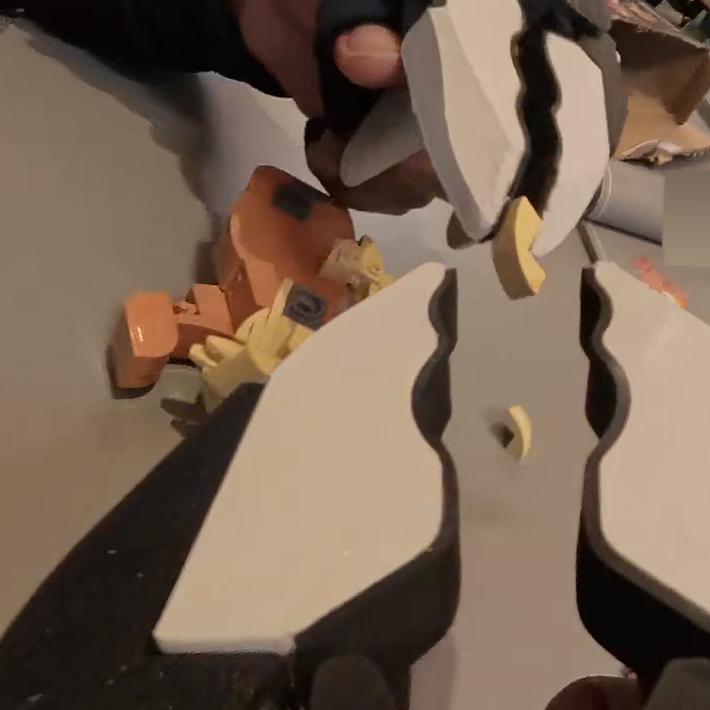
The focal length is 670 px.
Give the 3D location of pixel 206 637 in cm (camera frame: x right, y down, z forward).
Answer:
(-1.2, 2.6, 7.0)

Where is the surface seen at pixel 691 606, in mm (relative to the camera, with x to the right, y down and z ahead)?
(33, 25, 61)

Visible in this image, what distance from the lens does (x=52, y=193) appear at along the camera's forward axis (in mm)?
275

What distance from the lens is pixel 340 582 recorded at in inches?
2.81

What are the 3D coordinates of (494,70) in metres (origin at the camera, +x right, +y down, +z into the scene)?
(0.035, -0.069, 0.154)

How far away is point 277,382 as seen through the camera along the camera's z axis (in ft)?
0.327

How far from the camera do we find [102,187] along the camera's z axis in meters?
0.285

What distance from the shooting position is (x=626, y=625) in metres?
0.068

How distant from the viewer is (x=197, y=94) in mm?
353

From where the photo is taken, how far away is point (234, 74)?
1.031 feet

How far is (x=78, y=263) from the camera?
0.256m

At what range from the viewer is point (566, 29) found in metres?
0.195
